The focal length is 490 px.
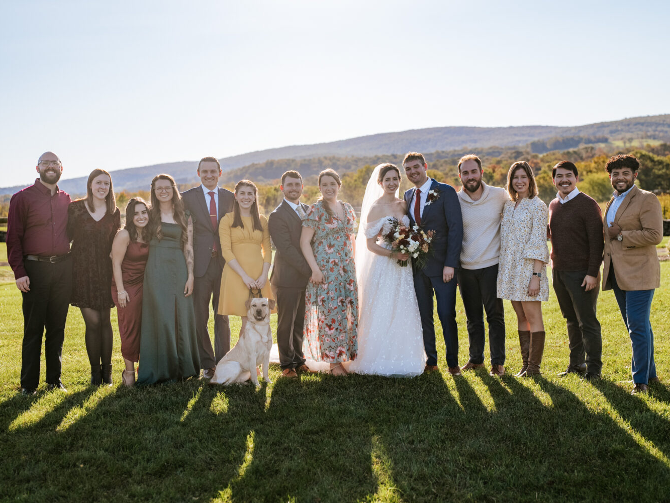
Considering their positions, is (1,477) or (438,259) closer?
(1,477)

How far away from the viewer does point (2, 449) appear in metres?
3.97

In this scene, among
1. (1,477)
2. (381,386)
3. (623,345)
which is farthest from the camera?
(623,345)

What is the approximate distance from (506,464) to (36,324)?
4976 mm

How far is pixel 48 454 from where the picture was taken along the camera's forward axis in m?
3.85

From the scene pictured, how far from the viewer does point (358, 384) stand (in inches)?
211

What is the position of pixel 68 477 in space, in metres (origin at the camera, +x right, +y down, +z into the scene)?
(-1.90, 1.61, 3.51)

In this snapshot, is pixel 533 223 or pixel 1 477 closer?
pixel 1 477

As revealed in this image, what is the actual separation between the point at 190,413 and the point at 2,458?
4.78 feet

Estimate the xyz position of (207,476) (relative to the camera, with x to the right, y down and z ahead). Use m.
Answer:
(-0.91, 1.61, 3.52)

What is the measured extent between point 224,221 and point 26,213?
2079mm

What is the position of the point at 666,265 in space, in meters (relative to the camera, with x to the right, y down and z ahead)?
(9.80, 0.41, 14.41)

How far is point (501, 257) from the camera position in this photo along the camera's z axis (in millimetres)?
5548

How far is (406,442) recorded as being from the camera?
3.94 m

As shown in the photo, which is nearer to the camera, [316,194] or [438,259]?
[438,259]

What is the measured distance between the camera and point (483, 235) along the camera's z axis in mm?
5632

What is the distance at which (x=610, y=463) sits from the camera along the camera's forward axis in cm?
348

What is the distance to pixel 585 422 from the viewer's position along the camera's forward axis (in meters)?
4.14

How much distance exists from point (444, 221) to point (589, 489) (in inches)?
123

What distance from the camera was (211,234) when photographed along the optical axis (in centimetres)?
594

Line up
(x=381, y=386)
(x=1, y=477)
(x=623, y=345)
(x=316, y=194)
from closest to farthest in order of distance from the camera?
1. (x=1, y=477)
2. (x=381, y=386)
3. (x=623, y=345)
4. (x=316, y=194)

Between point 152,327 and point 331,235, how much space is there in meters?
2.29

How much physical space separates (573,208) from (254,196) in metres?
3.58
